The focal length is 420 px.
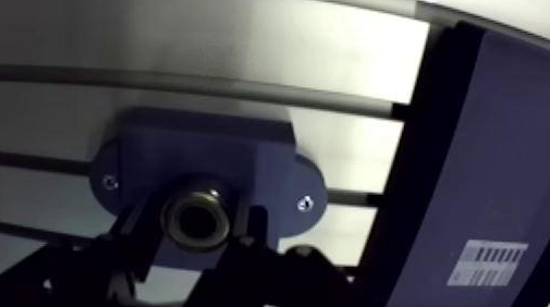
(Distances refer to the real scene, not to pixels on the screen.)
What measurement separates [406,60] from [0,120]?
0.680 feet

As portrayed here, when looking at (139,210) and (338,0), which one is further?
(338,0)

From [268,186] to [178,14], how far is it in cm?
8.5

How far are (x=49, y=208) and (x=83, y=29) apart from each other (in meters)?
0.105

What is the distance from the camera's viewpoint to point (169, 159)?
173mm

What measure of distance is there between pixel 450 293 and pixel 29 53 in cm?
27.7

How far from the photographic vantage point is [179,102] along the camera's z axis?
189mm

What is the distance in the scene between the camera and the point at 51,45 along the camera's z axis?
17.2 cm

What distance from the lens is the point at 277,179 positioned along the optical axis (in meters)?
0.179

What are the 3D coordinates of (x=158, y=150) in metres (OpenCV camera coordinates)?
(-0.049, -0.001, 0.171)

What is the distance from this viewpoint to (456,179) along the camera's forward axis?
8.04 inches

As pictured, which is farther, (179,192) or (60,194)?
(60,194)

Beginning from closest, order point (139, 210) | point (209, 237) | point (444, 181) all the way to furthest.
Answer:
point (139, 210), point (209, 237), point (444, 181)

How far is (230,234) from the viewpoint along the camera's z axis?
177 mm

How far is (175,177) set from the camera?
0.177 meters

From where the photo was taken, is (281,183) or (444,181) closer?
(281,183)

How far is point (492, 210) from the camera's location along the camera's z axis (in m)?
0.214

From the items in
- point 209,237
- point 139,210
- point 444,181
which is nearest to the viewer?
point 139,210

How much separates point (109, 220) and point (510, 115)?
220 millimetres

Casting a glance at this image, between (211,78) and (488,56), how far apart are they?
13.1cm

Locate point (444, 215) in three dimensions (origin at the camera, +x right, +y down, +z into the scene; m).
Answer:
(0.093, 0.033, 0.213)

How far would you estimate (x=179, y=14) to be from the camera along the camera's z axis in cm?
17.0

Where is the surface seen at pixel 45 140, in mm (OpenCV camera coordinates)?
(-119, -7, 193)
